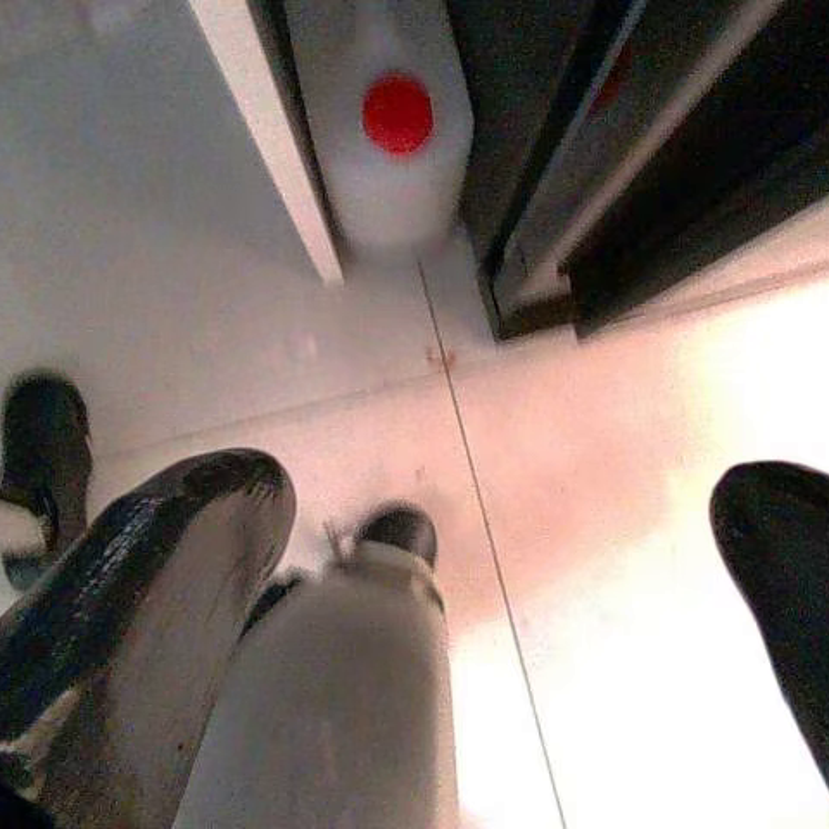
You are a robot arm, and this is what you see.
| width of the red cap | 4.1cm. |
| the red cap observed depth | 40.9cm. |
